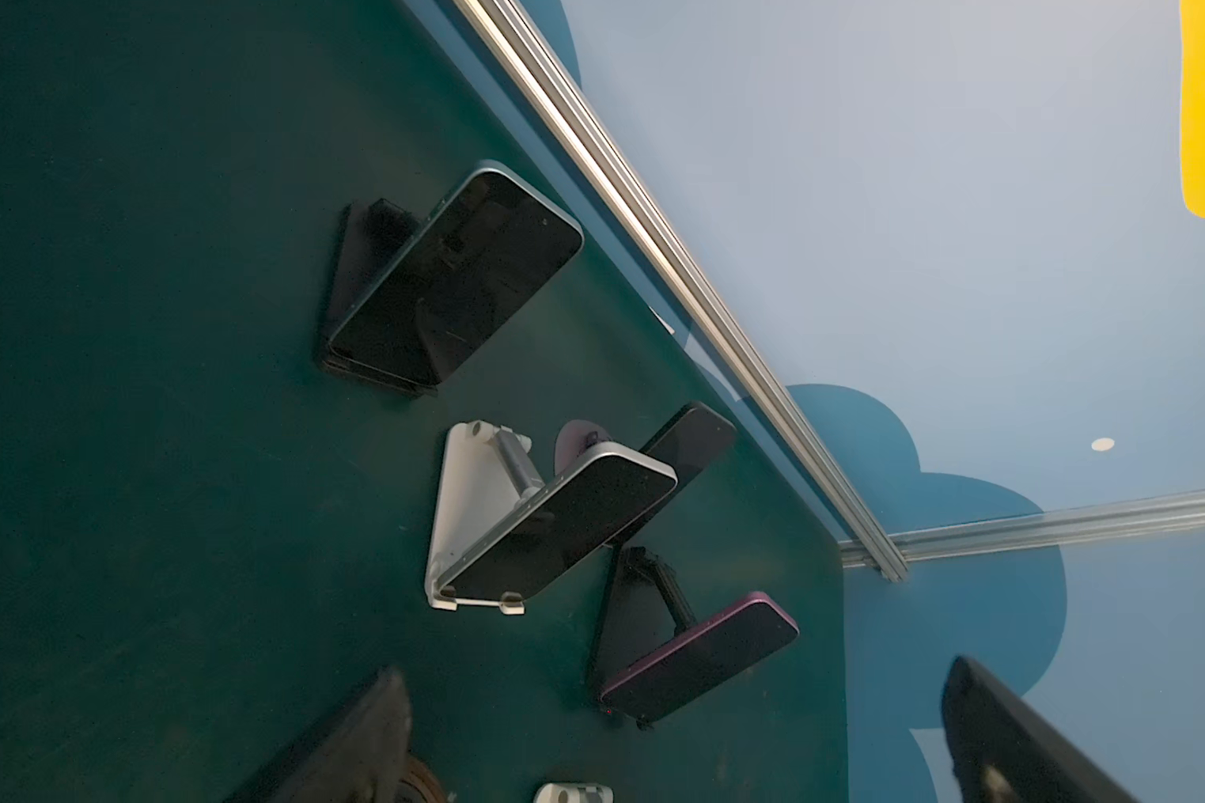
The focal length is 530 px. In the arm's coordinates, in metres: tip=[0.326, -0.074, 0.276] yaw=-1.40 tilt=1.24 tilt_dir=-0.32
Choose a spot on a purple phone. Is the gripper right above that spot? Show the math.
Purple phone: at (725, 642)
Going straight down, the gripper lands at: (172, 699)
Offset right in the image ≈ 0.273 m
Offset up in the image ≈ 0.032 m
Image right, in the arm's axes = (cos(yaw), sin(yaw)) = (cos(-1.40), sin(-1.40)) = (0.170, -0.985)
Image up, in the arm's axes = (-sin(yaw), cos(yaw)) = (0.985, 0.170)
Move = offset right · image right + offset up · image up = 0.273 · (0.170, -0.985) + 0.032 · (0.985, 0.170) = (0.078, -0.263) m
New position = tip + move = (0.326, -0.074) + (0.078, -0.263) = (0.404, -0.337) m
Length of the move = √(0.078² + (-0.263)²) = 0.274 m
Lined up (within 0.02 m)? 0.274 ≥ 0.02, so no
